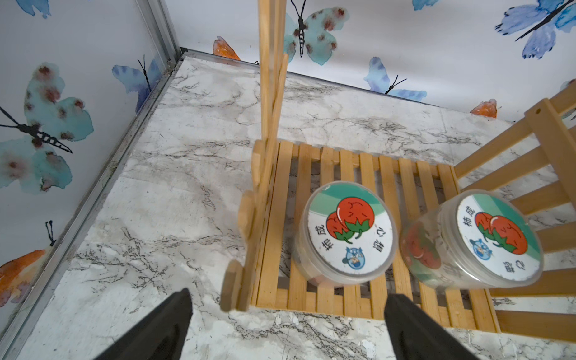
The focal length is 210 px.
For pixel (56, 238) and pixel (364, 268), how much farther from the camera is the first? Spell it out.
Five inches
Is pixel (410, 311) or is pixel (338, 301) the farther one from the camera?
Pixel (338, 301)
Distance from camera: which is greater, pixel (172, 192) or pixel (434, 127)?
Pixel (434, 127)
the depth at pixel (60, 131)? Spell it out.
Eleven inches
